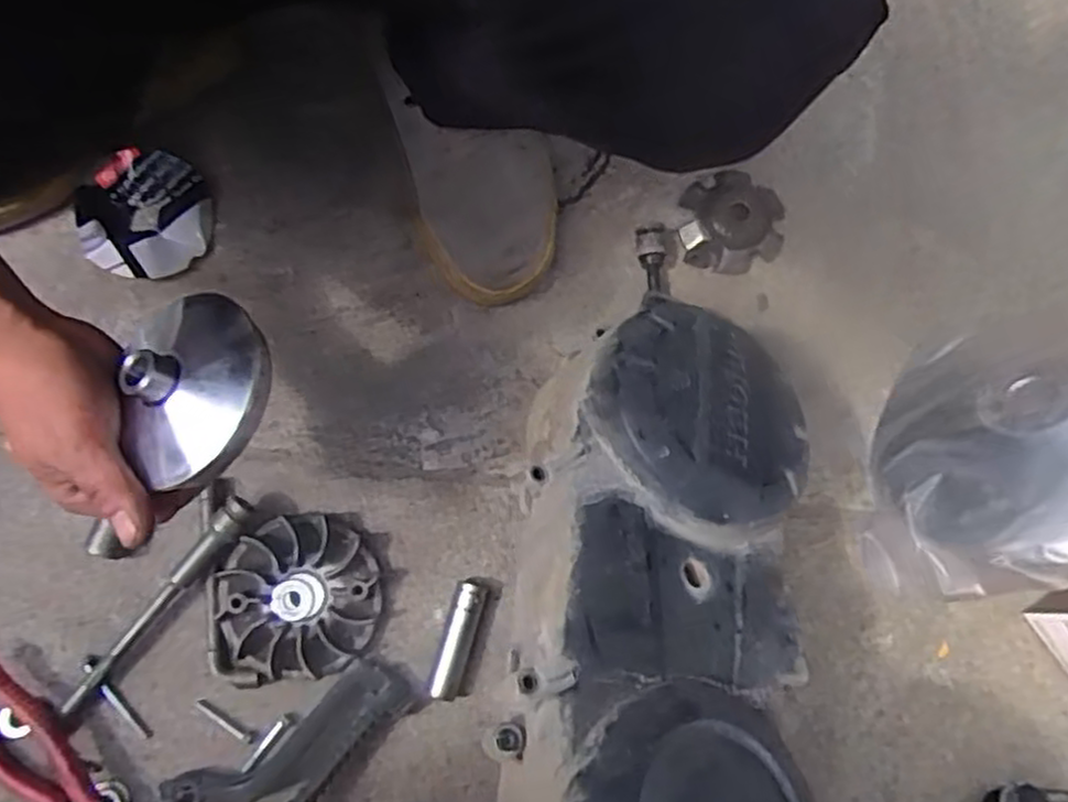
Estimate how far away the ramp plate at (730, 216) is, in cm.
64.1
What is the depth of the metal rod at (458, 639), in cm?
57.5
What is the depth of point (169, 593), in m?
0.56
